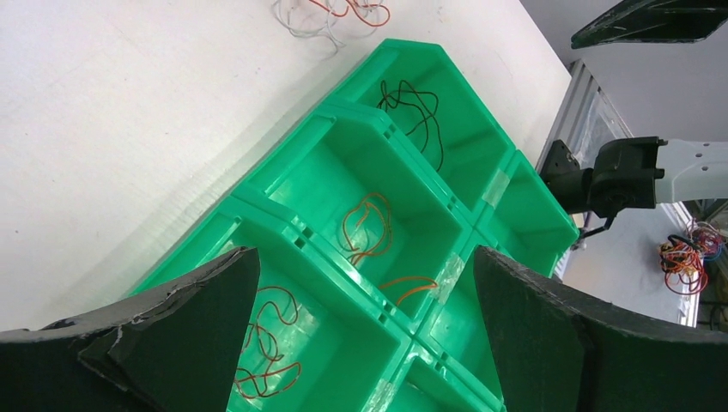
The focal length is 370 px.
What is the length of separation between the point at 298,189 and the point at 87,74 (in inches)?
7.05

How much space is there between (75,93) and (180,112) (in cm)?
6.9

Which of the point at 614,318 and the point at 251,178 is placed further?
the point at 251,178

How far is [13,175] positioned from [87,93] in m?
0.074

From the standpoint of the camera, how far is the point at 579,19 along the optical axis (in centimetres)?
63.0

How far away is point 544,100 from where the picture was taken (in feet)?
1.965

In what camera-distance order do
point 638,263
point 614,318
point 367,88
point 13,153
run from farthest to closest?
point 638,263 > point 367,88 > point 13,153 > point 614,318

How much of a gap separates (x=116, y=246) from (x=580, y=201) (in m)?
0.530

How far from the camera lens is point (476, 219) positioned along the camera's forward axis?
0.354m

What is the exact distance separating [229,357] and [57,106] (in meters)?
0.254

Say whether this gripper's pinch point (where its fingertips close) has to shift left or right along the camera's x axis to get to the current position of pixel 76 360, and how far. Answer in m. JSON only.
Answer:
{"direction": "left", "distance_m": 0.044}

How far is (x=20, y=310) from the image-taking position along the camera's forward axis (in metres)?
0.233

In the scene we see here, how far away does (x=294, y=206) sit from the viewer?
1.108 feet

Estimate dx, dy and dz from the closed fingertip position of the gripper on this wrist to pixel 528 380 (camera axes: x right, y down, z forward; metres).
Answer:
(0.044, 0.027, -0.051)

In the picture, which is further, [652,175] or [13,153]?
[652,175]

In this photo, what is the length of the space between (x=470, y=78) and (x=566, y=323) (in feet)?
1.587

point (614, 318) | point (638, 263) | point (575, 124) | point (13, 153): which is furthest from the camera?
point (638, 263)

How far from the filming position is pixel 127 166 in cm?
27.6

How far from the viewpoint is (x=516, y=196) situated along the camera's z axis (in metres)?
0.449

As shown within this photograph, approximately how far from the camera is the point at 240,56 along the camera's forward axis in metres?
0.336

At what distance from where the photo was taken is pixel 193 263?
0.821 ft

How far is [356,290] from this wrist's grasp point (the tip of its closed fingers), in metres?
0.131

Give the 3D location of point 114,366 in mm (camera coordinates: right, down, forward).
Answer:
(-45, 28, 66)

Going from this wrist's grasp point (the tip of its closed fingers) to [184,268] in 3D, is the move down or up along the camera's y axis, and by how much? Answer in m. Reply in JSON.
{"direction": "down", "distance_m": 0.021}

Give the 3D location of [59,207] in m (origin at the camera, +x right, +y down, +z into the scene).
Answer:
(-0.211, -0.001, 0.251)

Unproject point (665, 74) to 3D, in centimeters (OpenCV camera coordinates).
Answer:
(51.3, -23.4, 63.6)
